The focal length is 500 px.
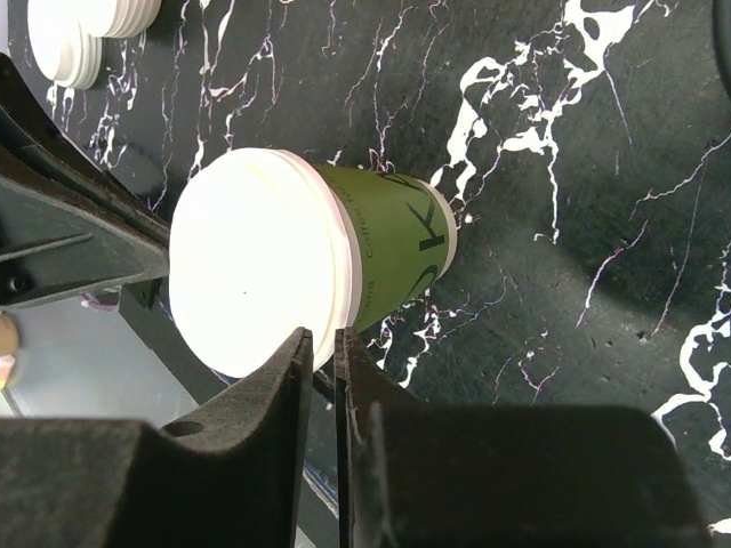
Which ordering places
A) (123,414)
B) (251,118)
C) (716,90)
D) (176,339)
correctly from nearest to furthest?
1. (716,90)
2. (251,118)
3. (176,339)
4. (123,414)

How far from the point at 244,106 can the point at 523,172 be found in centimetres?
19.8

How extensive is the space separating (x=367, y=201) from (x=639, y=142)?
0.366ft

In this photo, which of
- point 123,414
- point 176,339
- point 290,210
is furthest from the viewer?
point 123,414

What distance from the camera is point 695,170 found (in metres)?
0.191

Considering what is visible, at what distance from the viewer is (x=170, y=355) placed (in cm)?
45.7

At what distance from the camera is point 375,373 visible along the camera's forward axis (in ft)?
0.339

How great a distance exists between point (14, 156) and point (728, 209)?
0.277 m

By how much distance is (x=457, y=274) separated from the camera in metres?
0.261

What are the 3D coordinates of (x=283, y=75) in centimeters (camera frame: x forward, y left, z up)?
(30.7, 5.1, 12.4)

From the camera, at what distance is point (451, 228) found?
250 millimetres

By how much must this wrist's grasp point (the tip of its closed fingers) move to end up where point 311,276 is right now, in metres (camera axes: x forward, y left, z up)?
(0.012, 0.004, 0.018)

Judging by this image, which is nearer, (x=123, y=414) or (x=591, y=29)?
(x=591, y=29)

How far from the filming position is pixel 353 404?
0.085 metres

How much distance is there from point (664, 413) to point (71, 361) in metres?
0.649

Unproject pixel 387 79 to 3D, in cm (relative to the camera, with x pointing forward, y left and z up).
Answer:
(26.3, -1.2, 10.3)

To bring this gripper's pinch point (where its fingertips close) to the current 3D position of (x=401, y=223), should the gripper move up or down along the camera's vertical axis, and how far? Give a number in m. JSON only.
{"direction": "up", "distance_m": 0.040}

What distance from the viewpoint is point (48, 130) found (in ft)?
0.704

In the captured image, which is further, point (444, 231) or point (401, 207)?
point (444, 231)

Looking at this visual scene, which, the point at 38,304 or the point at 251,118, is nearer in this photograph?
the point at 38,304

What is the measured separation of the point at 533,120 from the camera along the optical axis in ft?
0.731

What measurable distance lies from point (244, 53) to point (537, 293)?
0.240 metres

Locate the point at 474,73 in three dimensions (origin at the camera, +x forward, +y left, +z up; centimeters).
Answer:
(23.5, -5.1, 9.4)

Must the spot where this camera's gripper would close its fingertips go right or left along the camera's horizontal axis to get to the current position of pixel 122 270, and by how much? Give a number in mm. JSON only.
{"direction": "left", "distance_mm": 89}

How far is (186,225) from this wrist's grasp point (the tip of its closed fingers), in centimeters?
7.3

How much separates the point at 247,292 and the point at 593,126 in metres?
0.157

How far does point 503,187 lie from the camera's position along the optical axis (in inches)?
9.33
